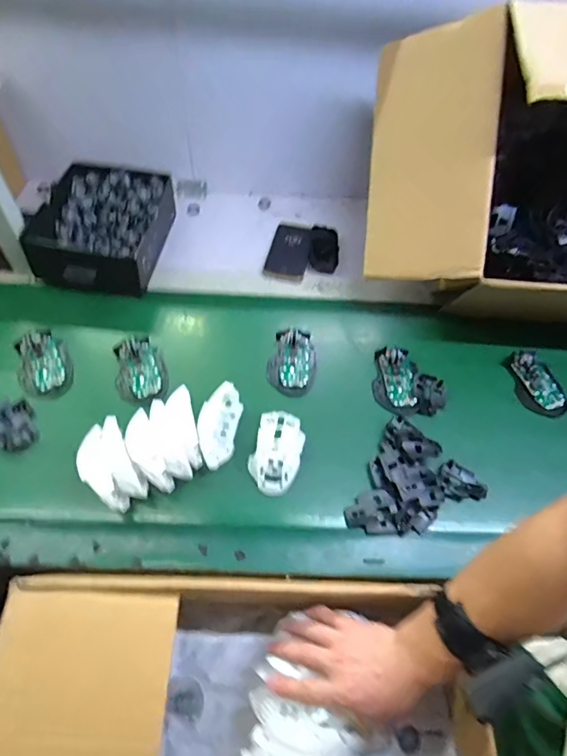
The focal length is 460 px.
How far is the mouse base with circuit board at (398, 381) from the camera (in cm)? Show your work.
Endpoints: (395, 346), (396, 414)
True size ≈ 10.6 cm
Size in the image = √((396 - 395)² + (414 - 346)²) = 68 px
Distance from the camera = focal length × true size / size in the image = 460 × 10.6 / 68 = 71.7 cm
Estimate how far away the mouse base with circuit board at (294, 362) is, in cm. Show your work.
Endpoints: (291, 327), (291, 397)
True size ≈ 10.8 cm
Size in the image = 397 - 327 = 70 px
Distance from the camera = focal length × true size / size in the image = 460 × 10.8 / 70 = 71.0 cm
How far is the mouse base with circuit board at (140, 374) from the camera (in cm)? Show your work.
Endpoints: (140, 336), (140, 403)
True size ≈ 10.2 cm
Size in the image = 403 - 336 = 67 px
Distance from the camera = focal length × true size / size in the image = 460 × 10.2 / 67 = 70.0 cm
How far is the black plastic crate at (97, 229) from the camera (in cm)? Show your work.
Endpoints: (22, 230), (170, 229)
True size ≈ 25.9 cm
Size in the image = √((170 - 22)² + (230 - 229)²) = 148 px
Distance from the camera = focal length × true size / size in the image = 460 × 25.9 / 148 = 80.5 cm
